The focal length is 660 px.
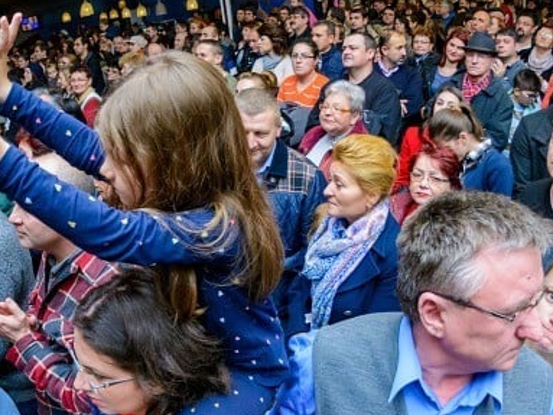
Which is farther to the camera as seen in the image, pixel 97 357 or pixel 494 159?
pixel 494 159

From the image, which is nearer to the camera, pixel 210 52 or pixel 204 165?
pixel 204 165

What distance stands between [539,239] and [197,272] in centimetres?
61

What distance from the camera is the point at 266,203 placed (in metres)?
1.35

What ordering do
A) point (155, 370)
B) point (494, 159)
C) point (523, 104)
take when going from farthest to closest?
point (523, 104)
point (494, 159)
point (155, 370)

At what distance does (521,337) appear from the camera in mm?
1282

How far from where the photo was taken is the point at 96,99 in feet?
15.6

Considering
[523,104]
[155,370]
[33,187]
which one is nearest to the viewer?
[33,187]

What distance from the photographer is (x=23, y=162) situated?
102 centimetres

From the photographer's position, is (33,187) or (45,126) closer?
(33,187)

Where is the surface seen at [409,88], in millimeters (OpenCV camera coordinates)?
(1046, -954, 5745)

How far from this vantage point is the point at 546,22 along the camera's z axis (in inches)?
249

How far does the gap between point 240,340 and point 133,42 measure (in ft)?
31.3

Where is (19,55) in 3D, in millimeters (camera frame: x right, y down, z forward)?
(-5387, -3156, 13419)

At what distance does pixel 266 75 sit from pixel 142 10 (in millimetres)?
11257

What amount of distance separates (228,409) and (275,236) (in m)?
0.35

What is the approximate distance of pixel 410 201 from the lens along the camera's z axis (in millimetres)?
2898

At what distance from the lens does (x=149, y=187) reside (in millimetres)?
1200

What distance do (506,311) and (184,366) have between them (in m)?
0.57

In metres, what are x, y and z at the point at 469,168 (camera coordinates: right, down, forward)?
(0.93, -0.18, 3.47)

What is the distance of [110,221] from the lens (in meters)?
1.04

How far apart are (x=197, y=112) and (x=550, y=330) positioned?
1151 millimetres

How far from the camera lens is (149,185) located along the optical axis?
1200 mm
